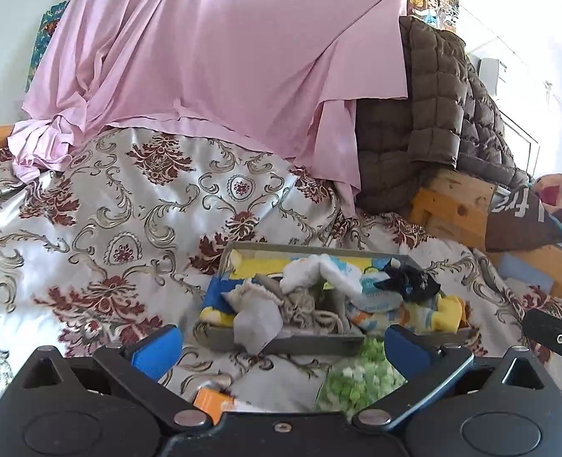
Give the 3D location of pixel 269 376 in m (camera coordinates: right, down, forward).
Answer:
(-0.012, 0.156, 0.308)

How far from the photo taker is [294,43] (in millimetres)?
1004

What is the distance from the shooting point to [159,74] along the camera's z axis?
2.911 feet

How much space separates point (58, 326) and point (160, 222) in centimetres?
31.6

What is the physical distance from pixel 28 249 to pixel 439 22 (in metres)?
1.77

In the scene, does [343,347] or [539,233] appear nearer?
[343,347]

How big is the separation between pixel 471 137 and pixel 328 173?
1.511 feet

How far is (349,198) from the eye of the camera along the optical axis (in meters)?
0.81

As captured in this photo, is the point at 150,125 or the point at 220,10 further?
the point at 220,10

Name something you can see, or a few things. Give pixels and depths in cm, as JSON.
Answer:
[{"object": "brown quilted jacket", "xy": [427, 122], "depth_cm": 71.9}, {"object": "pink sheet", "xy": [217, 59], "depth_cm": 94.3}, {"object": "shallow grey box", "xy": [313, 345], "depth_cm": 34.7}, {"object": "grey sock", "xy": [257, 324], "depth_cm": 32.3}, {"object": "floral satin bedspread", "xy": [91, 231], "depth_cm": 46.8}]

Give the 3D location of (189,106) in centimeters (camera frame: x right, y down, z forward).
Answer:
(-28.8, -38.9, 90.9)

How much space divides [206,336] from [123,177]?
397 mm

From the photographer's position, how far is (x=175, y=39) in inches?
34.16

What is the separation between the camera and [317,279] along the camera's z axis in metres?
0.37

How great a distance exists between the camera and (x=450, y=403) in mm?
57

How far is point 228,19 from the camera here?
0.92m

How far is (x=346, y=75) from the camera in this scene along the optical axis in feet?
2.76

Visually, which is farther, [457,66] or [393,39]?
[393,39]
